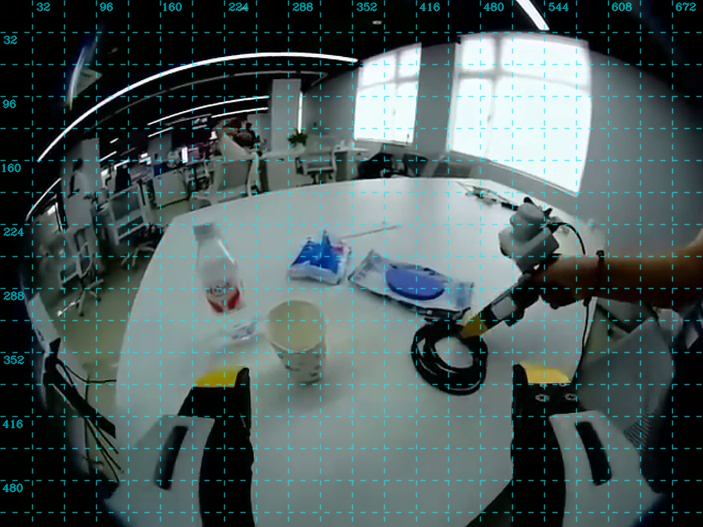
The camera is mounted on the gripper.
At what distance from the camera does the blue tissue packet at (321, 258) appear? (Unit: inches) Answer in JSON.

{"answer_in": 17.1}

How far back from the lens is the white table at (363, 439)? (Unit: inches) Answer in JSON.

{"answer_in": 7.7}

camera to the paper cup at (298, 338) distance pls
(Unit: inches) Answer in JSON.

{"answer_in": 9.0}

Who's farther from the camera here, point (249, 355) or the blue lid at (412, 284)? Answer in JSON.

{"answer": "blue lid at (412, 284)"}

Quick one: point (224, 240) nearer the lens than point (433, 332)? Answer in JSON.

{"answer": false}

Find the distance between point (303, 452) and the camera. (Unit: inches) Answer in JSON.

{"answer_in": 6.9}

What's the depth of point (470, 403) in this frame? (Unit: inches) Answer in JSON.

{"answer_in": 9.2}

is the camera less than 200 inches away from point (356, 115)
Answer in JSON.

{"answer": true}

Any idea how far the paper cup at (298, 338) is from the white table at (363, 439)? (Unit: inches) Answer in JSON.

{"answer_in": 5.1}

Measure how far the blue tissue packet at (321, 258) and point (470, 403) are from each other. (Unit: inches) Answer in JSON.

{"answer_in": 13.7}

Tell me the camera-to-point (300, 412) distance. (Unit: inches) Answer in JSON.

{"answer_in": 8.5}

